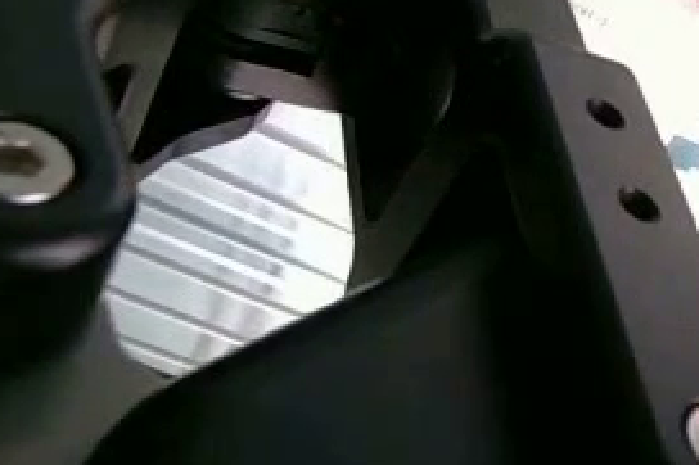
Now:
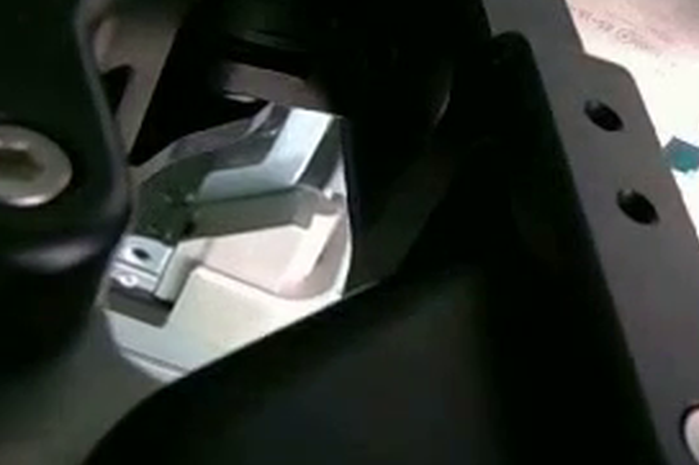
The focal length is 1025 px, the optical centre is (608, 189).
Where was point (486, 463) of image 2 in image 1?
on the gripper
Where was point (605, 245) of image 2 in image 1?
on the gripper
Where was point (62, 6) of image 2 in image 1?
on the gripper
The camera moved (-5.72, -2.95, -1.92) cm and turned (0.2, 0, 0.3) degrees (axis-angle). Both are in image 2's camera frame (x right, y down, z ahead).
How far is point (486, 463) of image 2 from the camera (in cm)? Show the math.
In image 1: it moves with the camera, so can't triangulate
Depth ≈ 6.9 cm
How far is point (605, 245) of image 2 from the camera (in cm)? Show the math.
In image 1: it moves with the camera, so can't triangulate
Depth ≈ 7.8 cm
